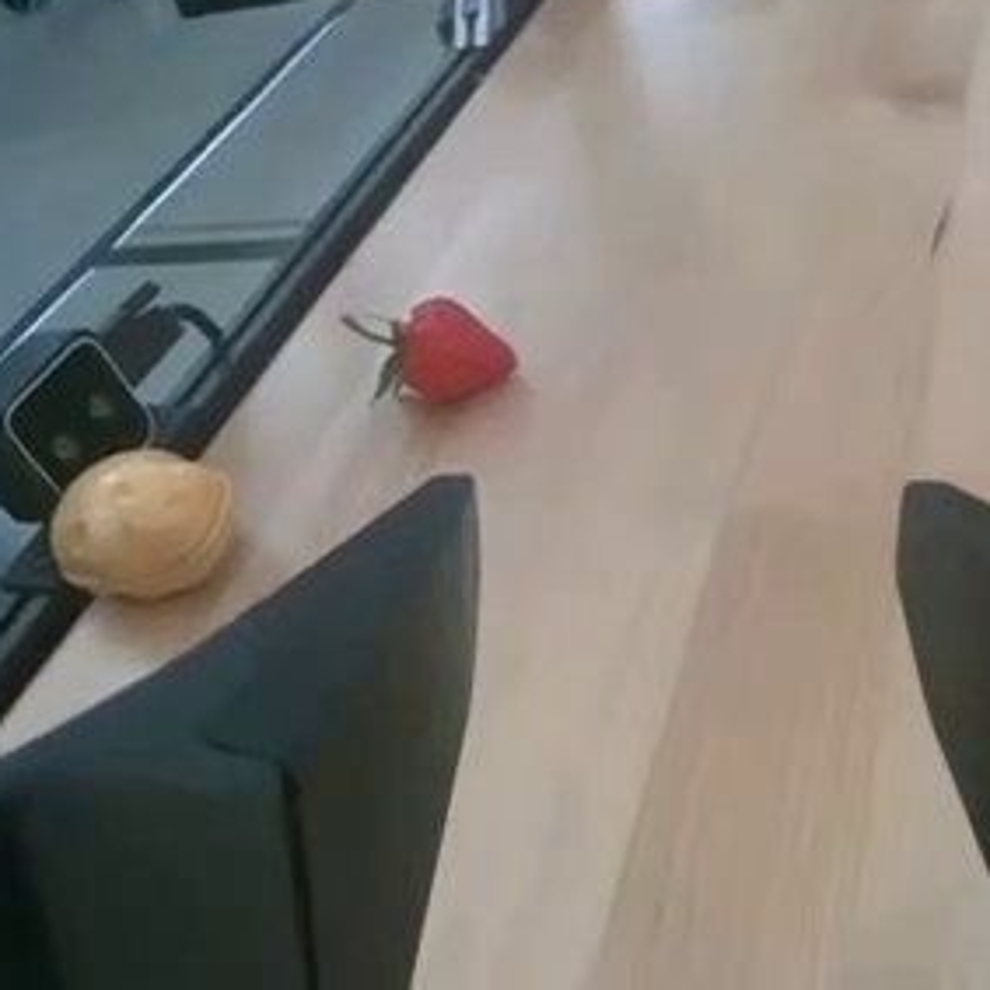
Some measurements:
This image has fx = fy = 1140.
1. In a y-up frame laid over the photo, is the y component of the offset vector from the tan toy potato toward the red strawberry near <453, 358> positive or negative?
positive
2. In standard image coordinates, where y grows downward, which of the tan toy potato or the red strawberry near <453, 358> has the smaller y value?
the red strawberry
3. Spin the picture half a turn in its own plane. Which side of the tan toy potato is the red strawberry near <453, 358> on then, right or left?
left
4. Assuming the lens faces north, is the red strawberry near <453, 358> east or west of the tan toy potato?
east
